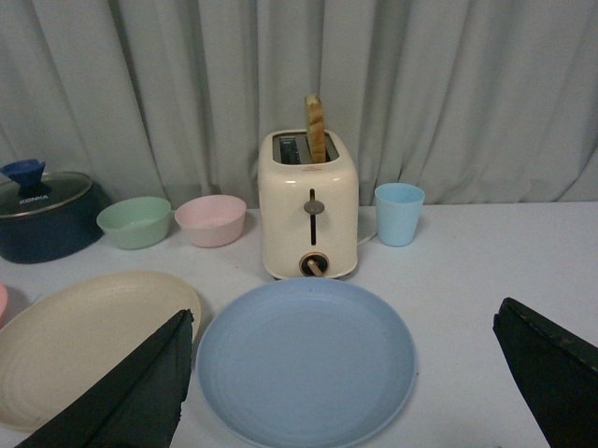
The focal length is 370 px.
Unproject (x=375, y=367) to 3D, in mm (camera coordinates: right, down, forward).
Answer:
(79, 145, 388)

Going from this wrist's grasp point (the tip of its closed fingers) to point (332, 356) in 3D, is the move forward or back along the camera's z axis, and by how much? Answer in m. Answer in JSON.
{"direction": "forward", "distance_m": 0.304}

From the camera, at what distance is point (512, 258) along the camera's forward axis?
0.560 m

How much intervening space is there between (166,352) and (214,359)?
33.6cm

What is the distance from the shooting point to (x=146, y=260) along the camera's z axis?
0.579m

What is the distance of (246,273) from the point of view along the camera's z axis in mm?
546

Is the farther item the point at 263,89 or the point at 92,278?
the point at 263,89

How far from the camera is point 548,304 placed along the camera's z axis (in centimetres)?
47.2

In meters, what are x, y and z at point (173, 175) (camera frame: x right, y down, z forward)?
(-0.228, -0.097, 0.672)

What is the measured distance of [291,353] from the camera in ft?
1.345

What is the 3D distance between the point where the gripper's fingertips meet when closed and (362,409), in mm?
293

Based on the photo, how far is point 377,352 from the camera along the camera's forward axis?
0.404 meters

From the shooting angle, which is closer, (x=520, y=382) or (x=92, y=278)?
(x=520, y=382)

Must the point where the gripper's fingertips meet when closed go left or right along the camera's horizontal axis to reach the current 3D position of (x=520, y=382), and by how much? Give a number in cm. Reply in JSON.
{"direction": "right", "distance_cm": 4.7}

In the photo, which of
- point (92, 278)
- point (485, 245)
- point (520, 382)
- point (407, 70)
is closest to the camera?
point (520, 382)

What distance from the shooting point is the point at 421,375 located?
384 mm

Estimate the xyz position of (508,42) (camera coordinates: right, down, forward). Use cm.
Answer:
(30.9, -27.5, 54.4)

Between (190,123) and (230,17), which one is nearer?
(230,17)

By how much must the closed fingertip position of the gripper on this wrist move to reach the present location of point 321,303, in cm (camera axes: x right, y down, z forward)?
(2.1, 7.3, 37.3)

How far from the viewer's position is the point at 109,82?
0.564m

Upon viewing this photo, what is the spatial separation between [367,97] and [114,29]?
0.387m

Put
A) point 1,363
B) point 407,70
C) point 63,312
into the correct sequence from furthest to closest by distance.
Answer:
point 407,70, point 63,312, point 1,363

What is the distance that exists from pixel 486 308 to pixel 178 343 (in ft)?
1.548

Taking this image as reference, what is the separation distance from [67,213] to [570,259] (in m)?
0.769

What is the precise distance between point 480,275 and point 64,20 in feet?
2.247

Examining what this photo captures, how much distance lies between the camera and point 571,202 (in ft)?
2.319

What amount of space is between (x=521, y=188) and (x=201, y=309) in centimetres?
60.7
